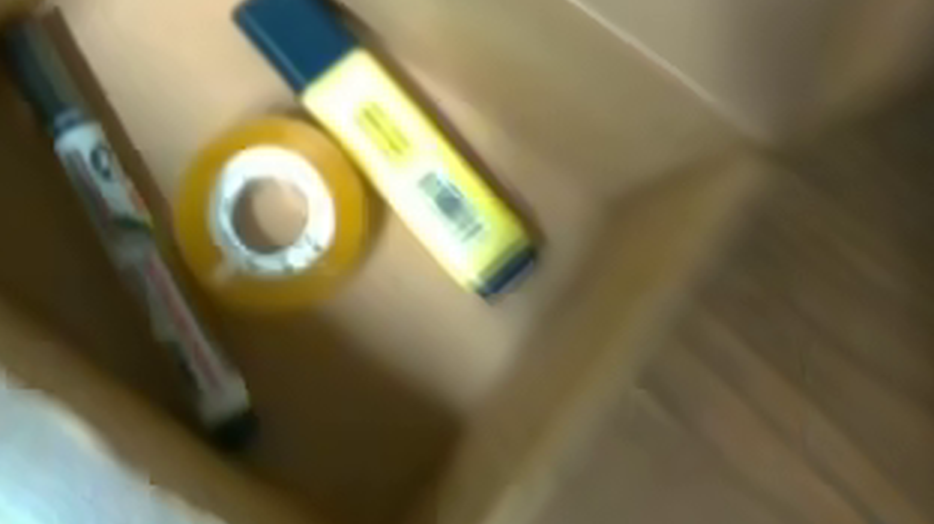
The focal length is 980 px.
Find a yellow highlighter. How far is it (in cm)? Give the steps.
Location: (390, 154)
Edges: (356, 162), (423, 102)
Apparent size = sqrt((423 - 356)^2 + (162 - 102)^2) = 90 px
Actual size: about 2.7 cm
Depth = focal length * actual size / apparent size = 980 * 2.7 / 90 = 29.4 cm
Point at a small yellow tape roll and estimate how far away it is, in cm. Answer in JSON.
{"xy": [276, 211], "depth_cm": 29.7}
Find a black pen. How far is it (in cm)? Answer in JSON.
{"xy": [127, 232], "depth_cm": 28.2}
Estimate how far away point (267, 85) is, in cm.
30.1
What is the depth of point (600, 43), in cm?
21.8
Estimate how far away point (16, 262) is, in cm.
28.9
